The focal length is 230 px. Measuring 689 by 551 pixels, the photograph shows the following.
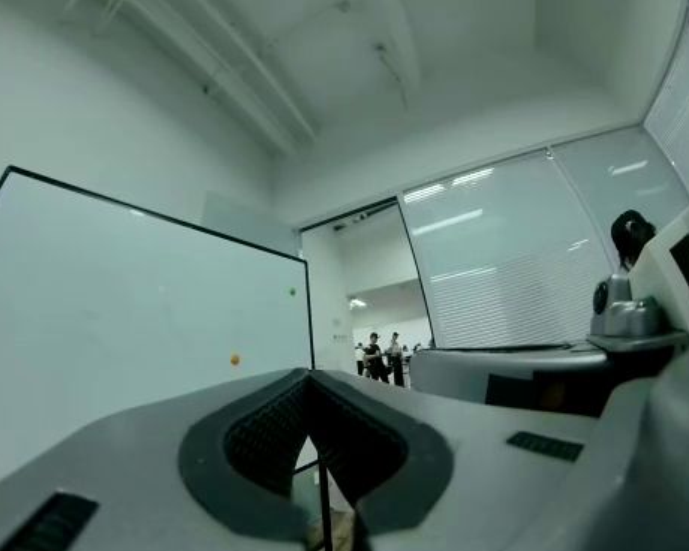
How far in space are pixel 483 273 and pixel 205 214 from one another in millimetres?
1833

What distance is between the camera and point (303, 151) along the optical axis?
220.6cm

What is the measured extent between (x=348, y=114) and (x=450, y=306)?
6.920ft

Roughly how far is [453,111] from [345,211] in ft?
4.411

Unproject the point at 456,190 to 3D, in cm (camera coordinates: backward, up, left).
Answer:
(-152.8, 59.7, -82.2)

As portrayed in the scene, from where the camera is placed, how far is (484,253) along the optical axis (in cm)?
138.2

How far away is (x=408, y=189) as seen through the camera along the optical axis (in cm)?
166.5

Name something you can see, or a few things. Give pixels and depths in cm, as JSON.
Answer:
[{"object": "green magnet", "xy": [292, 292], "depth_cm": 94.4}, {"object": "orange magnet", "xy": [234, 358], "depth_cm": 65.1}]

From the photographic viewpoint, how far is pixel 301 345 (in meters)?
0.898

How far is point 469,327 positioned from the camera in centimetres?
132.9

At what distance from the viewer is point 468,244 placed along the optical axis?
1.432 m

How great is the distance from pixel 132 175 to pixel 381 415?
60.91 inches

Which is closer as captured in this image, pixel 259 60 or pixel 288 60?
pixel 259 60

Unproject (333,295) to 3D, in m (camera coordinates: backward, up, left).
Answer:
(-3.044, -0.274, 0.146)

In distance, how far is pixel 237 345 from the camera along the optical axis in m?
0.673

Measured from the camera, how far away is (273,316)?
826mm

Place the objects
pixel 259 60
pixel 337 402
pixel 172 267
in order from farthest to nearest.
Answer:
pixel 259 60
pixel 172 267
pixel 337 402
